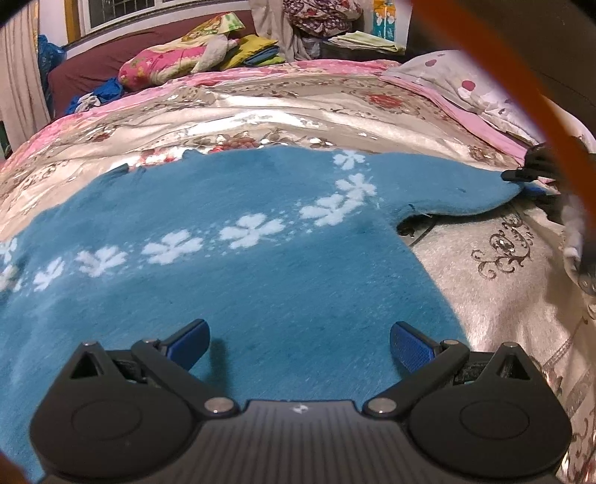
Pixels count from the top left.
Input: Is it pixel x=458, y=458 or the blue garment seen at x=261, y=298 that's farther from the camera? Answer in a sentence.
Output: The blue garment seen at x=261, y=298 is deeper.
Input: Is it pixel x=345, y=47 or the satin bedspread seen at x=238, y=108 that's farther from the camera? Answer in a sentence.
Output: Pixel x=345, y=47 is deeper.
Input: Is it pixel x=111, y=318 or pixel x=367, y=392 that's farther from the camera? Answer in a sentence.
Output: Pixel x=111, y=318 is deeper.
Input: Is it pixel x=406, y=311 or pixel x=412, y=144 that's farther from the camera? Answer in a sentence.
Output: Pixel x=412, y=144 is deeper.
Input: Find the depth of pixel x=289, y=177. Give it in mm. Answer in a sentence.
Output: Pixel x=289, y=177 sits about 291 mm away.
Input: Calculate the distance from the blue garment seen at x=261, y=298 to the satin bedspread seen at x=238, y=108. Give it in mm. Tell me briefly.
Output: Roughly 424 mm in a straight line.
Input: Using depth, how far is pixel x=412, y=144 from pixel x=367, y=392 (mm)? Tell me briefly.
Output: Estimated: 411 mm.
